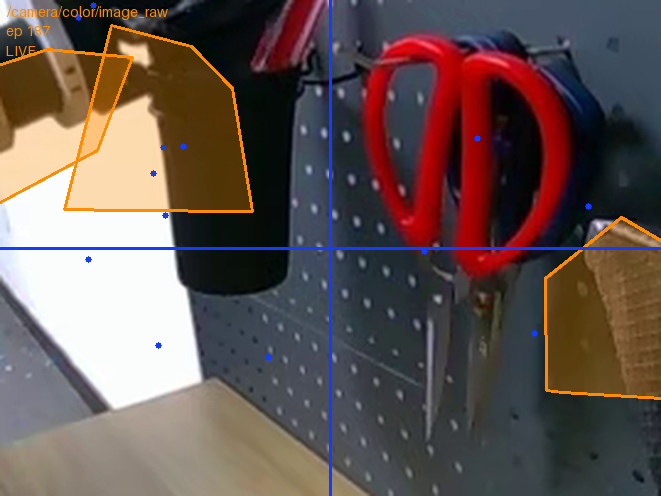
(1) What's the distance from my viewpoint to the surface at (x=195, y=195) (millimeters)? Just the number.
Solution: 475
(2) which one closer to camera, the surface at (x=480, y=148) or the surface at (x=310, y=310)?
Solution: surface at (x=480, y=148)
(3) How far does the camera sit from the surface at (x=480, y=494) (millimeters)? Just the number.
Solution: 505
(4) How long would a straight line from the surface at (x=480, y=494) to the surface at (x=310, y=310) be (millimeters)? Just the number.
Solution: 166
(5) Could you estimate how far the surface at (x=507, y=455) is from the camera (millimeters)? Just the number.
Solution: 475
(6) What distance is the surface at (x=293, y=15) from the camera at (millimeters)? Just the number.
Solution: 455
